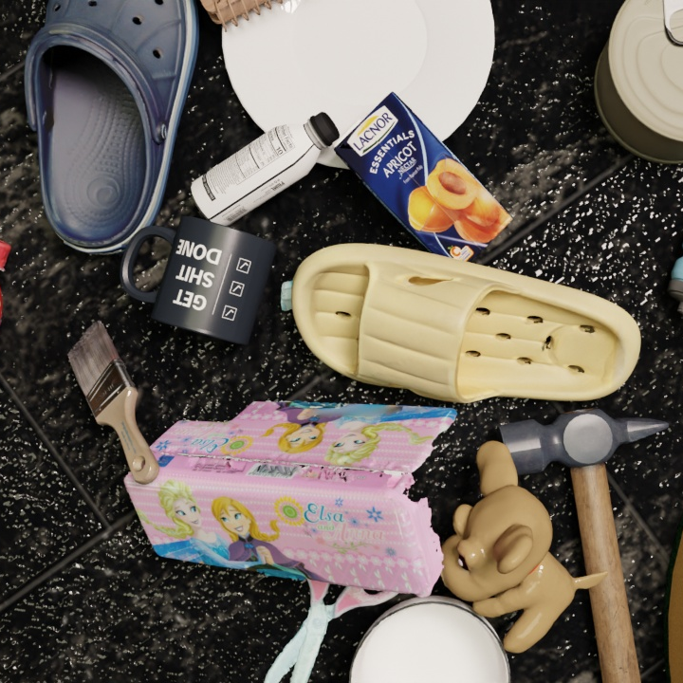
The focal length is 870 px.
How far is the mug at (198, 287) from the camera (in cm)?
63.9
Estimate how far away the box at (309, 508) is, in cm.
62.0
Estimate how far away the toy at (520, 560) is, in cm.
60.0
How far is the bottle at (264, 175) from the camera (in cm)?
64.6
